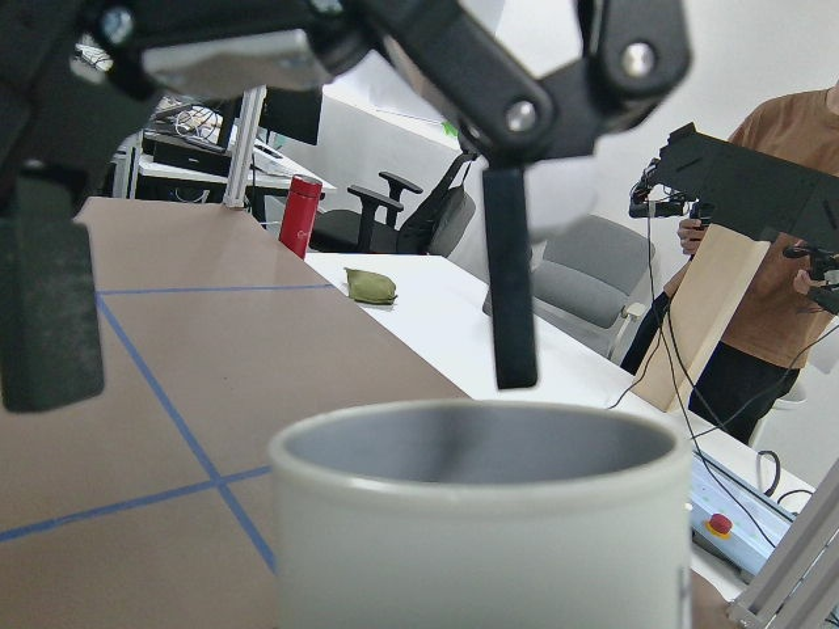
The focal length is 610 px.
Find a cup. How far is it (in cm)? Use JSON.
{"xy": [452, 514], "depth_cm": 10.1}
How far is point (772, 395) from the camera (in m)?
1.57
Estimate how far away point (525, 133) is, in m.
0.14
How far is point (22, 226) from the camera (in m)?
0.14
